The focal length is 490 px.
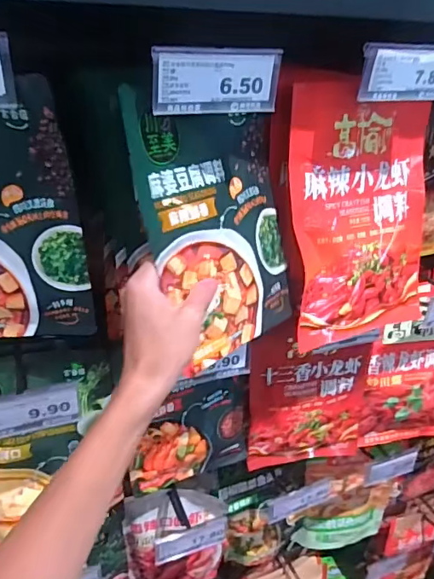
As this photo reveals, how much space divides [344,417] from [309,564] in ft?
1.492

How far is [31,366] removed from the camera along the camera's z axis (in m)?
0.531

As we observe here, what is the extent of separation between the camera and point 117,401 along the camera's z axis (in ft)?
1.182

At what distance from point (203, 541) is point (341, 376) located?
29.0 cm

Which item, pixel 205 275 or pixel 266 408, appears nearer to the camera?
pixel 205 275

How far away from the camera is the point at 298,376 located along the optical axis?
0.661 m

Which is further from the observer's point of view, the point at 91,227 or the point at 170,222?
the point at 91,227

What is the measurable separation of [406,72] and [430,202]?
0.826ft

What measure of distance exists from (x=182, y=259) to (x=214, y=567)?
69.2 cm

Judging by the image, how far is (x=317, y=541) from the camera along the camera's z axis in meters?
0.954

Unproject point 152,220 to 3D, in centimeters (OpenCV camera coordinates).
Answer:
(-5.1, -5.4, 38.2)

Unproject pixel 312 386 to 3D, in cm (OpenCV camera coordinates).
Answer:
(13.3, 13.5, 67.7)

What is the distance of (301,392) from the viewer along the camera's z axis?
0.678 m

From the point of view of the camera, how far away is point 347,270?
1.668 ft

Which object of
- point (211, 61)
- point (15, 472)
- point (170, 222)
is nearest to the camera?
point (211, 61)

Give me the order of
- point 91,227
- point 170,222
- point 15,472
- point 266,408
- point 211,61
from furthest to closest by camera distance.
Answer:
point 266,408 > point 15,472 > point 91,227 > point 170,222 > point 211,61

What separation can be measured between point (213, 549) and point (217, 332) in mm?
578

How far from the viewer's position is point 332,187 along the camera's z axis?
1.599 ft

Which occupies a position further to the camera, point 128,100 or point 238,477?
point 238,477

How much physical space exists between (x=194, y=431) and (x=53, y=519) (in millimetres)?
325

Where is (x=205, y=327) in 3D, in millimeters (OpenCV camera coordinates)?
(-10, 33, 425)

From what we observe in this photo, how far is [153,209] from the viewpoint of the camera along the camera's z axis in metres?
0.383

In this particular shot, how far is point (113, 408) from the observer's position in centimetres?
35.8
